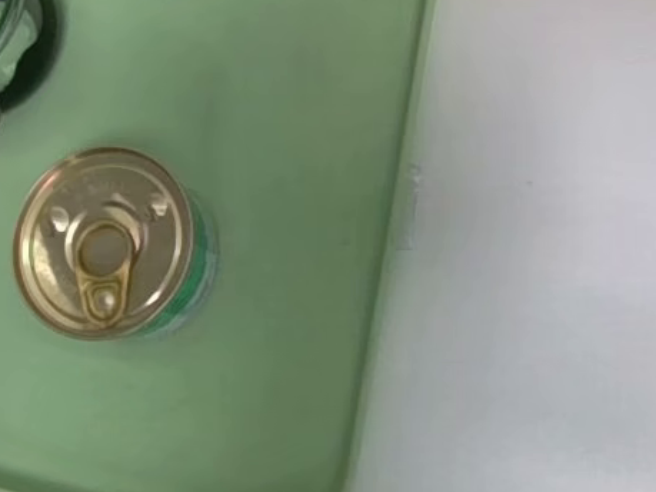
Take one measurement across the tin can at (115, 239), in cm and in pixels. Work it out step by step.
Actual size ≈ 6.4 cm
Edge pixels: (115, 148), (115, 336)
Apparent size = 336 − 148 = 188 px
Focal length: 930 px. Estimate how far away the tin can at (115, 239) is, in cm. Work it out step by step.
Distance = focal length × actual size / apparent size = 930 × 6.4 / 188 = 31.7 cm
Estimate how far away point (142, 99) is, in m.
0.37
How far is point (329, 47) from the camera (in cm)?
35.5
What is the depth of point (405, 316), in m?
0.32
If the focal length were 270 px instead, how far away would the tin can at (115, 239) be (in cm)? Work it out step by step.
Distance = focal length × actual size / apparent size = 270 × 6.4 / 188 = 9.2 cm
